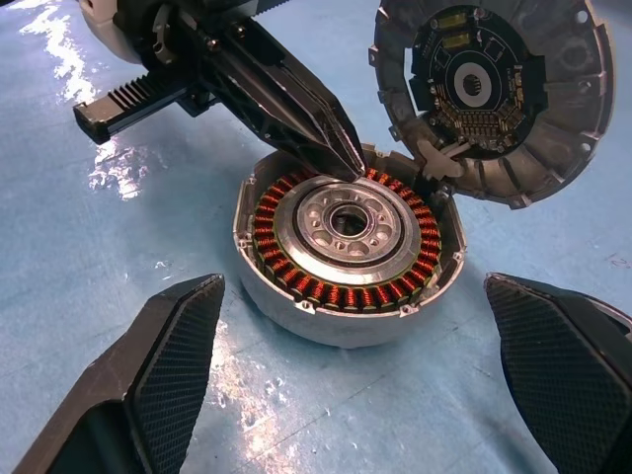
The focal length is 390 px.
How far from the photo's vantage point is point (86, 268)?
0.556 feet

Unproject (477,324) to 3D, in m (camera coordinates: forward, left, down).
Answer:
(0.163, -0.070, 0.037)

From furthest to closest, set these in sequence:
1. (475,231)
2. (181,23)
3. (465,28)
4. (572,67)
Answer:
(475,231) → (181,23) → (465,28) → (572,67)

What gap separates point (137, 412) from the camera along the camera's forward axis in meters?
0.061

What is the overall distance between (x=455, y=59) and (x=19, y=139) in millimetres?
230

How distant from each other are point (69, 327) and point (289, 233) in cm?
9.4

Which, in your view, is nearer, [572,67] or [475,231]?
[572,67]

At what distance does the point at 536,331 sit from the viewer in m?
0.081

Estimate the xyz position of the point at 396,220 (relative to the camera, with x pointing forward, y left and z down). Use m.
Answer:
(0.159, -0.035, -0.007)

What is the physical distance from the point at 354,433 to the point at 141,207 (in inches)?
5.54

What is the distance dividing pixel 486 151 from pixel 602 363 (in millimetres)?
88

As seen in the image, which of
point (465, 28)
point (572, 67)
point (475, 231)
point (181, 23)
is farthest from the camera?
point (475, 231)

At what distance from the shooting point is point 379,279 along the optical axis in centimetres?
14.5

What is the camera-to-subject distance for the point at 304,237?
0.152 metres

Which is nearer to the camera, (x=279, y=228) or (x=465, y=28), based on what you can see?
(x=465, y=28)

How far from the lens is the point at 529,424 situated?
8.2cm

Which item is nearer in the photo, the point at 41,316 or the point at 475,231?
the point at 41,316

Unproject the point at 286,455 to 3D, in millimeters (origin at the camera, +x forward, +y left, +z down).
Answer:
(130, 8, 74)

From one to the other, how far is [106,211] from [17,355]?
0.073m

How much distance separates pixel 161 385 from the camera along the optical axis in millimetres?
67

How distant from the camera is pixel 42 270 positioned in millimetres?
167

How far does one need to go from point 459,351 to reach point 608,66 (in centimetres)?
10.7

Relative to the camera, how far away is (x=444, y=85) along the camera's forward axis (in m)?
0.138
